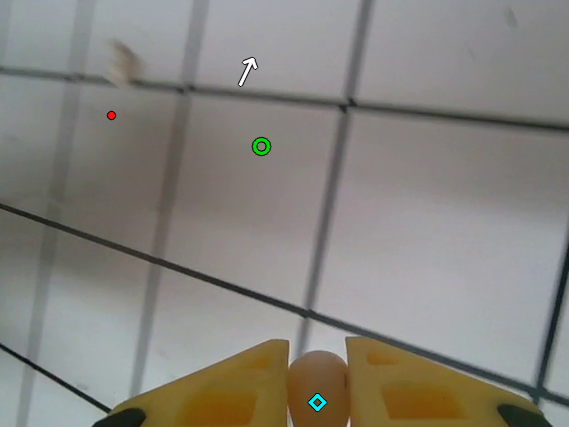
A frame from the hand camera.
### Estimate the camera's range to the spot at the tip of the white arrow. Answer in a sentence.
In this image, the depth of the spot at the tip of the white arrow is roughly 226mm.

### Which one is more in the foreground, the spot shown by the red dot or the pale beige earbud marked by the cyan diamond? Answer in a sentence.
Between the spot shown by the red dot and the pale beige earbud marked by the cyan diamond, the one closer to the camera is the pale beige earbud marked by the cyan diamond.

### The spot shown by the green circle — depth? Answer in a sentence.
From where the picture was taken, the spot shown by the green circle is about 223mm away.

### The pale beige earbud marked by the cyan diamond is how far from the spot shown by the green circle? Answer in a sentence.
The 3D distance between the spot shown by the green circle and the pale beige earbud marked by the cyan diamond comes to 155mm.

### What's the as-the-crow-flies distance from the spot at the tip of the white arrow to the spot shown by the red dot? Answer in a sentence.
The Euclidean distance from the spot at the tip of the white arrow to the spot shown by the red dot measures 108mm.

